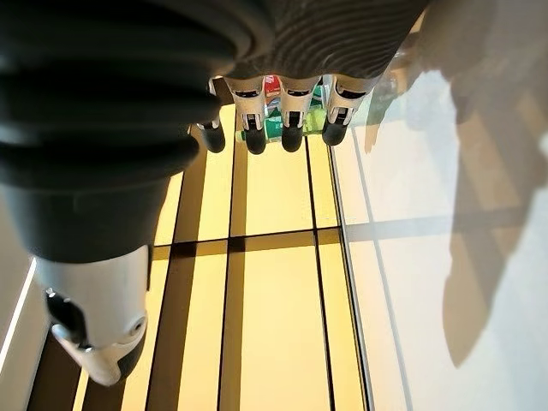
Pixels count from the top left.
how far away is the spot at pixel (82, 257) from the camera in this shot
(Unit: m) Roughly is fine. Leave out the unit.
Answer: 0.06
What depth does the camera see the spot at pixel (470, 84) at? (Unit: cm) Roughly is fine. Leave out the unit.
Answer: 11
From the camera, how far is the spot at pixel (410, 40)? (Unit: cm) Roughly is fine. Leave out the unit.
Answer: 17
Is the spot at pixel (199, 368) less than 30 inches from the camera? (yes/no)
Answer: Yes.
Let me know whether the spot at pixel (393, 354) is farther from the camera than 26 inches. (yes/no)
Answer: No.
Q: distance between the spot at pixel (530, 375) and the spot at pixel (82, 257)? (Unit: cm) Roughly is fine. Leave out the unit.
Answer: 15
